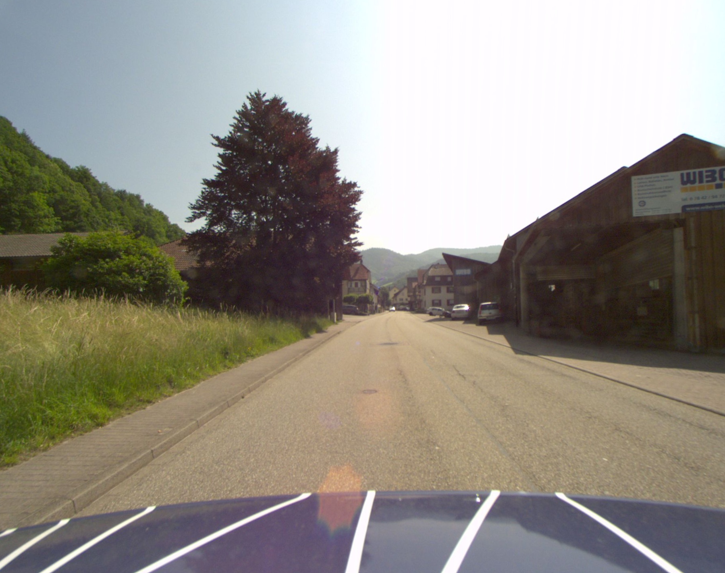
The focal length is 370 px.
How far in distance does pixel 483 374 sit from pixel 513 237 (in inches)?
627

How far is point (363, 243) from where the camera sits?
2479cm

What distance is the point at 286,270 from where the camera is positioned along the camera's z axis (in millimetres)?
18803

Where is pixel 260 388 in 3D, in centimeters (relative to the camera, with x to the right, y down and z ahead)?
(-209, 211, 751)

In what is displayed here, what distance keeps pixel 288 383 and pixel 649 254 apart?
1623 centimetres

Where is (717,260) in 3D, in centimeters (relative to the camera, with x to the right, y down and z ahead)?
(1236, -90, 1249)

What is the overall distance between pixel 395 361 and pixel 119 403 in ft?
22.6

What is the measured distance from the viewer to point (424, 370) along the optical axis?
9.06m

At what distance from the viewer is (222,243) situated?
20013mm

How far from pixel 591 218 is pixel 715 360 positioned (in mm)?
6160

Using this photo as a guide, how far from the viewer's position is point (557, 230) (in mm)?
14205

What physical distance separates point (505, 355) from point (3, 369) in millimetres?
11528

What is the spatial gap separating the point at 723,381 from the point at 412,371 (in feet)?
21.9

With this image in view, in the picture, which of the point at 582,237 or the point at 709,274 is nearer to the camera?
the point at 709,274

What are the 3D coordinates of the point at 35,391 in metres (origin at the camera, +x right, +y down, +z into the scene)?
(-3.91, 1.26, 4.43)

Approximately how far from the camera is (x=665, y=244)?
1416 centimetres

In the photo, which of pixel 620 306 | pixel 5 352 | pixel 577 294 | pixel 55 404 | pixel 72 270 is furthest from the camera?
pixel 577 294

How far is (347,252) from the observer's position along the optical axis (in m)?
20.2

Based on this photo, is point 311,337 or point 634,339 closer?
point 311,337

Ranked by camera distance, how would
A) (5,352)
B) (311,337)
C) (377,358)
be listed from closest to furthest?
(5,352), (377,358), (311,337)

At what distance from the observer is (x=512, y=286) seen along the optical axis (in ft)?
86.0

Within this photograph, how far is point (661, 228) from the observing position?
1380 centimetres

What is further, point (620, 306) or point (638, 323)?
point (620, 306)
